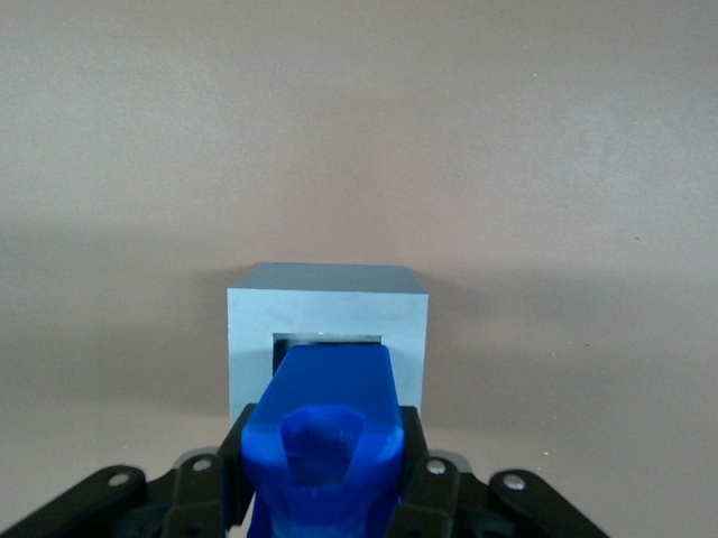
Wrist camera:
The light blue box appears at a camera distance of 7.7 inches.
